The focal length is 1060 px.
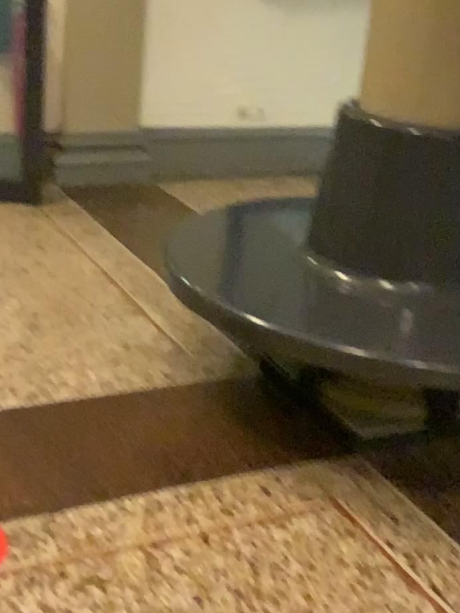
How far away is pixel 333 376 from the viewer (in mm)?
3002

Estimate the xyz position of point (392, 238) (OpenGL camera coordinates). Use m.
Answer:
(0.42, 0.18, -2.72)

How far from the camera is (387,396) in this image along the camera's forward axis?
9.69 ft

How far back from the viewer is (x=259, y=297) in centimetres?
264

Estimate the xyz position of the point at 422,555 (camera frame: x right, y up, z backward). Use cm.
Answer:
(44, -56, -242)

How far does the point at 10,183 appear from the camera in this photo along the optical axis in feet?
15.6

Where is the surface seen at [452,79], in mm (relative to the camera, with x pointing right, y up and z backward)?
(554, 564, -2613)

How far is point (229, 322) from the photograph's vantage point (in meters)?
2.58

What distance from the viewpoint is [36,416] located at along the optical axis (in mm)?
2873

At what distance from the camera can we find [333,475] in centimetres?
272

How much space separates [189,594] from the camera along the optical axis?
2.21 metres

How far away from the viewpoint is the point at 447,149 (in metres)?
2.66
